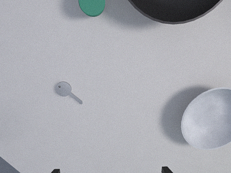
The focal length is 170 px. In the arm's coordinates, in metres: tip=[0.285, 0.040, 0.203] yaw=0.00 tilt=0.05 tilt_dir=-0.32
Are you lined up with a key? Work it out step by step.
Key: at (66, 91)
Spot straight below the gripper: (105, 92)
Error right in the picture ≈ -0.068 m
Error up in the picture ≈ 0.004 m
Picture right, in the arm's axes = (cos(yaw), sin(yaw)) = (cos(0.00), sin(0.00)) = (1.000, 0.000)
Picture up, in the arm's axes = (-sin(yaw), cos(yaw)) = (0.000, 1.000)
Move = error right × picture right + error up × picture up = -0.068 × (1.000, 0.000) + 0.004 × (0.000, 1.000) = (-0.068, 0.004) m
New position = tip + move = (0.285, 0.040) + (-0.068, 0.004) = (0.217, 0.044) m
Distance to move = √((-0.068)² + 0.004²) = 0.068 m
Lined up (within 0.02 m)? 0.068 ≥ 0.02, so no
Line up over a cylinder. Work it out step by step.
Cylinder: at (92, 7)
Spot straight below the gripper: (105, 92)
Error right in the picture ≈ -0.017 m
Error up in the picture ≈ 0.134 m
Picture right, in the arm's axes = (cos(yaw), sin(yaw)) = (cos(0.00), sin(0.00)) = (1.000, 0.000)
Picture up, in the arm's axes = (-sin(yaw), cos(yaw)) = (0.000, 1.000)
Move = error right × picture right + error up × picture up = -0.017 × (1.000, 0.000) + 0.134 × (0.000, 1.000) = (-0.017, 0.134) m
New position = tip + move = (0.285, 0.040) + (-0.017, 0.134) = (0.268, 0.174) m
Distance to move = √((-0.017)² + 0.134²) = 0.135 m
Lined up before the move (within 0.02 m)? 0.135 ≥ 0.02, so no
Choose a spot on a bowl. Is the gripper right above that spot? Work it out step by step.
Bowl: at (208, 119)
Spot straight below the gripper: (105, 92)
Error right in the picture ≈ 0.199 m
Error up in the picture ≈ -0.062 m
Picture right, in the arm's axes = (cos(yaw), sin(yaw)) = (cos(0.00), sin(0.00)) = (1.000, 0.000)
Picture up, in the arm's axes = (-sin(yaw), cos(yaw)) = (0.000, 1.000)
Move = error right × picture right + error up × picture up = 0.199 × (1.000, 0.000) + (-0.062) × (0.000, 1.000) = (0.199, -0.062) m
New position = tip + move = (0.285, 0.040) + (0.199, -0.062) = (0.484, -0.022) m
Distance to move = √(0.199² + (-0.062)²) = 0.208 m
Lined up (within 0.02 m)? 0.208 ≥ 0.02, so no
